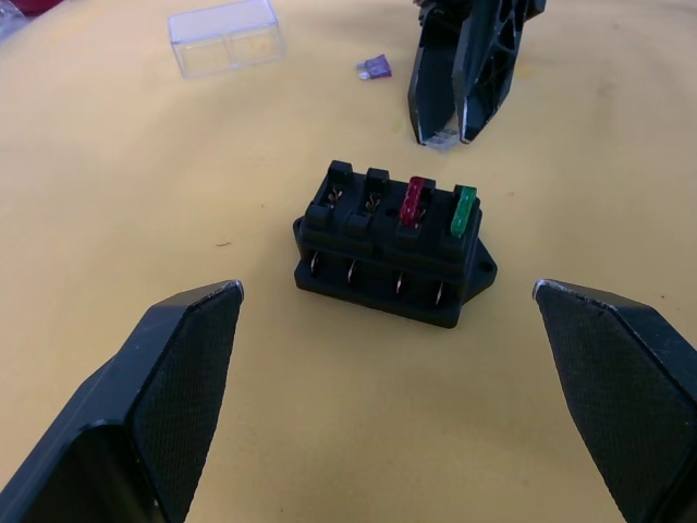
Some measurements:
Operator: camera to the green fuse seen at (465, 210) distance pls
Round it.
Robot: 14 centimeters
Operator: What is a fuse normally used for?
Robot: Protecting electrical circuits from excessive current.
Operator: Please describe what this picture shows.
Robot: A black fuse block holding a red fuse and a green fuse sits on a pale yellow surface between dark gripper jaws, with a small purple fuse, a clear plastic cover and another gripper behind it.
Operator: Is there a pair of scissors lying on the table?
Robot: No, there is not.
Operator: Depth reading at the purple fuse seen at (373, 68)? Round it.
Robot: 26 centimeters
